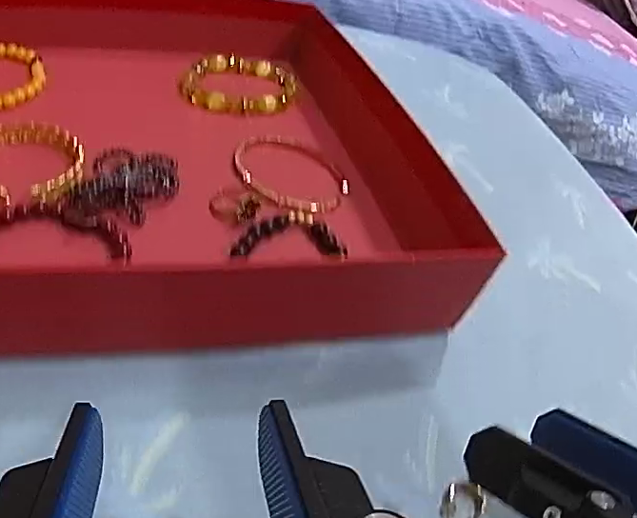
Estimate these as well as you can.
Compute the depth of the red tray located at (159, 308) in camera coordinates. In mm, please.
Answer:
182 millimeters
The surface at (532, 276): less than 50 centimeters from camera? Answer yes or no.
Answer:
yes
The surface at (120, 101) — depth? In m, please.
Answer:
0.309 meters
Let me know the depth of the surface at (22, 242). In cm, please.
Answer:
21.8 centimeters
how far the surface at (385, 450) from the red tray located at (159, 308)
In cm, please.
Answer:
9.8 centimeters
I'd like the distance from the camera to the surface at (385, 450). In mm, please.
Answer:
210 millimeters
